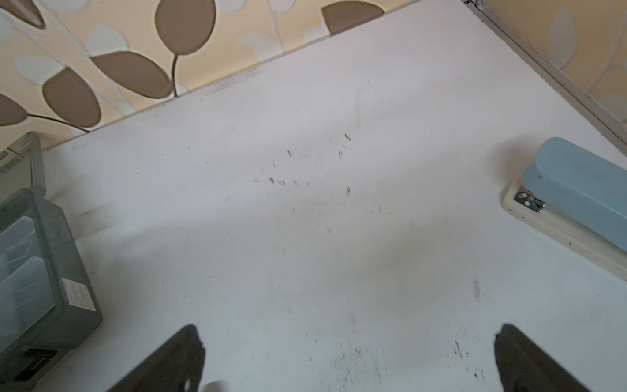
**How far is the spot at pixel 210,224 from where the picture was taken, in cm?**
34.3cm

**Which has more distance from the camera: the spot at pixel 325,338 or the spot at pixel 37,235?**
the spot at pixel 37,235

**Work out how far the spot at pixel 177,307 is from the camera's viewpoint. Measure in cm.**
30.7cm

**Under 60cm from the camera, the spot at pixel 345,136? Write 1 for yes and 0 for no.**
1

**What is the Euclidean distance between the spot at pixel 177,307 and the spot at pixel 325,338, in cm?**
15.1cm

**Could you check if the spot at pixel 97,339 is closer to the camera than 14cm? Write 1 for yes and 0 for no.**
0

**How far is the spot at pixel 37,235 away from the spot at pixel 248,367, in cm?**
25.9cm

